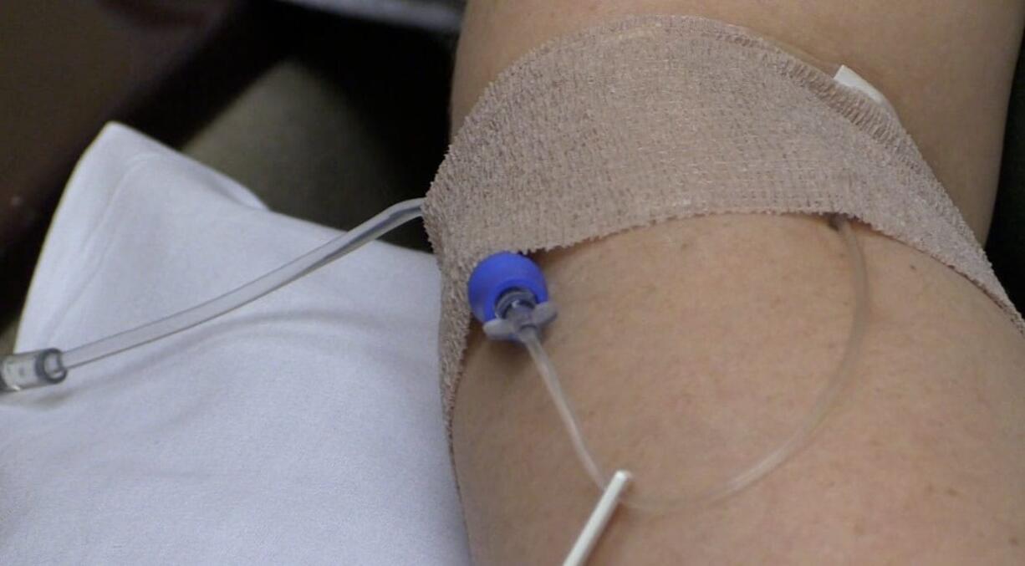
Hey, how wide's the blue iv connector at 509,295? Roughly 0.6 inches
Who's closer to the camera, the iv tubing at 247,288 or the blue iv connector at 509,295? The blue iv connector
